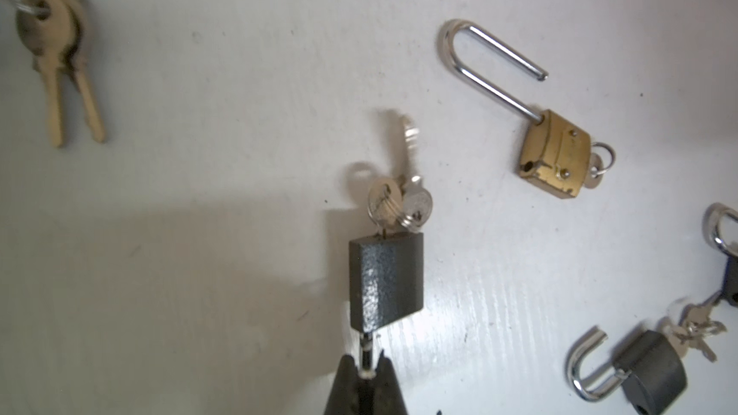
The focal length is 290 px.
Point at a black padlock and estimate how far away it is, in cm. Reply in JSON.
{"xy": [384, 257], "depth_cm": 9.6}
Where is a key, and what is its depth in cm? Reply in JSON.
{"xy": [78, 55], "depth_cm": 8.6}
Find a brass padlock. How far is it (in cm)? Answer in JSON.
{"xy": [562, 166], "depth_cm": 12.3}
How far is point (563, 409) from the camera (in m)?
0.143
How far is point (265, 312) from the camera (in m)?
0.104
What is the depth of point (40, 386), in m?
0.087
